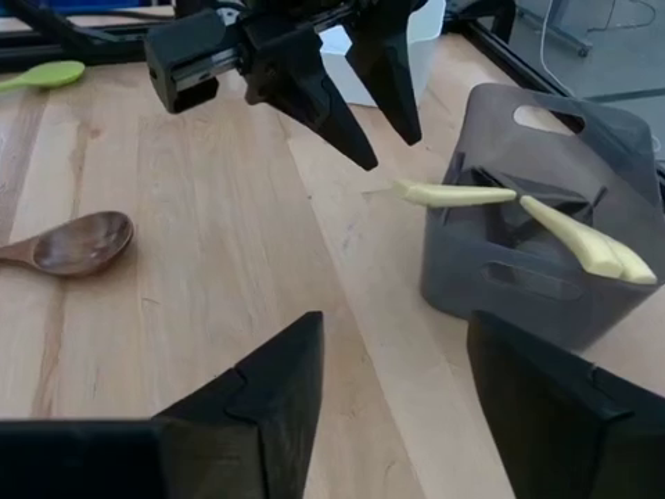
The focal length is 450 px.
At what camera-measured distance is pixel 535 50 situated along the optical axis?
2.620m

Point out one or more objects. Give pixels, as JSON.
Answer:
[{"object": "grey bin", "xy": [543, 237]}]

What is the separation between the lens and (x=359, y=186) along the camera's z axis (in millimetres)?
404

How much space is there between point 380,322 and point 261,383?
242mm

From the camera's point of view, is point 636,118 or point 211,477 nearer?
point 211,477

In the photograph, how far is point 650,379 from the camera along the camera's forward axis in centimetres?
27.5

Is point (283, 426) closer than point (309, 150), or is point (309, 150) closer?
point (283, 426)

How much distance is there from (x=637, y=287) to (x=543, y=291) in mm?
47

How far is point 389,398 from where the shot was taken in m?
0.267

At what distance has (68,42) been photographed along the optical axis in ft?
1.734

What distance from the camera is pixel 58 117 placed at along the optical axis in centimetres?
47.2

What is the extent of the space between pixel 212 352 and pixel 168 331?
0.035m

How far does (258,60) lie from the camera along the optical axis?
0.686 ft

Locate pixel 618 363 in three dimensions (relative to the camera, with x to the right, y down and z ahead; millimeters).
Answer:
(188, 75, 282)

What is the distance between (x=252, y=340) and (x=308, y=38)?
183mm

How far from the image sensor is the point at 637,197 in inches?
11.88

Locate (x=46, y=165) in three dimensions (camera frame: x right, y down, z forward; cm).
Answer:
(-26.0, -7.6, 41.6)

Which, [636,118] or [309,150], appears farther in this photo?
[309,150]
